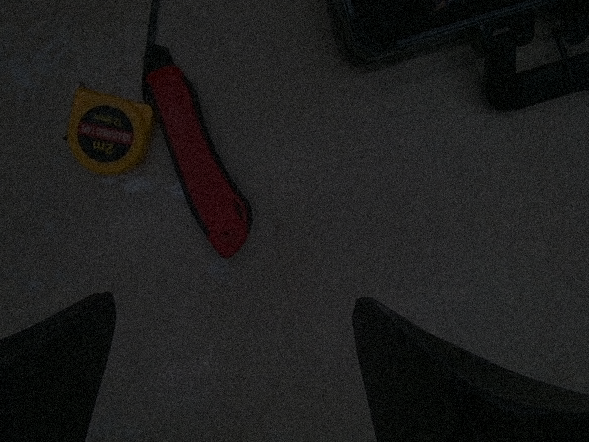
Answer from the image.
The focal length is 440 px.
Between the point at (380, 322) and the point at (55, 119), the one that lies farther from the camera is the point at (55, 119).
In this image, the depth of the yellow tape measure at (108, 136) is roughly 30 centimetres.
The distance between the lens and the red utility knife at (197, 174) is 31 centimetres.
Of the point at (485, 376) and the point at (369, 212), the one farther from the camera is the point at (369, 212).
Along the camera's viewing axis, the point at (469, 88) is 34 centimetres out.
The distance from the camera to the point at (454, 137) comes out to 34 centimetres.
